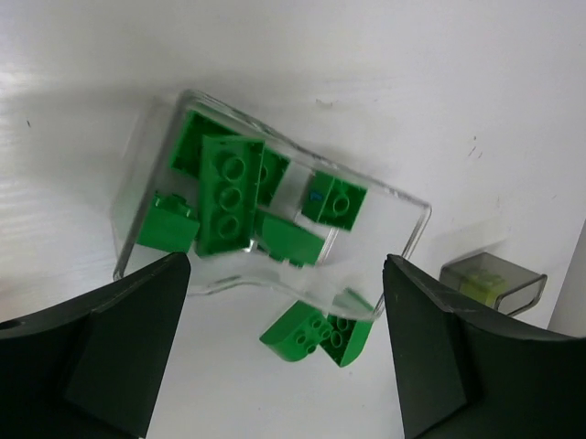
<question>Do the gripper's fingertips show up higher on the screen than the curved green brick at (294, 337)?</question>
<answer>Yes.</answer>
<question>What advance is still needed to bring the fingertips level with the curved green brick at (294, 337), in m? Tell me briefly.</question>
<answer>0.020 m ahead.</answer>
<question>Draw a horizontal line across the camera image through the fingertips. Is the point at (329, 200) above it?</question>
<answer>Yes.</answer>
